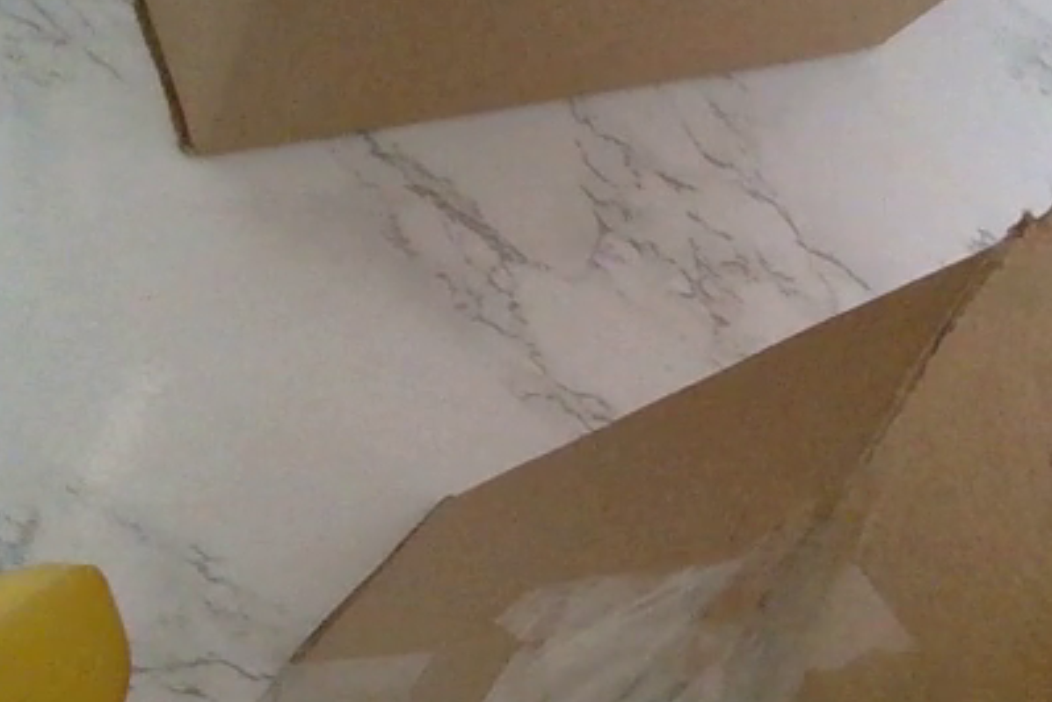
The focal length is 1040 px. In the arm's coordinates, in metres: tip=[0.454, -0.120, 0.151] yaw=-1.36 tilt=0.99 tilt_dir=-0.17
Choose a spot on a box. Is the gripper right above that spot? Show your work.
Box: at (847, 603)
Spot straight below the gripper: (642, 629)
Gap right in the image ≈ 0.004 m
Gap up in the image ≈ 0.000 m
Image right, in the arm's axes = (cos(yaw), sin(yaw)) = (cos(-1.36), sin(-1.36)) = (0.209, -0.978)
Image up, in the arm's axes = (-sin(yaw), cos(yaw)) = (0.978, 0.209)
Move = gap right * image right + gap up * image up = 0.004 * (0.209, -0.978) + 0.000 * (0.978, 0.209) = (0.001, -0.004) m
New position = tip + move = (0.454, -0.120) + (0.001, -0.004) = (0.455, -0.124) m
Length of the move = sqrt(0.001^2 + (-0.004)^2) = 0.004 m
Lined up (within 0.02 m)? 0.004 < 0.02, so yes
